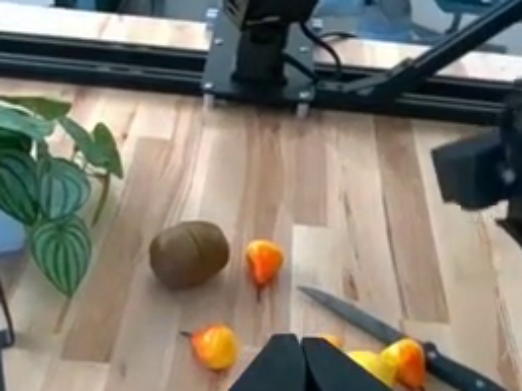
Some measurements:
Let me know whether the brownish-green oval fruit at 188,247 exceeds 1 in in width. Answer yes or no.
Yes.
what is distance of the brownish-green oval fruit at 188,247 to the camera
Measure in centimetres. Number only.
51.0
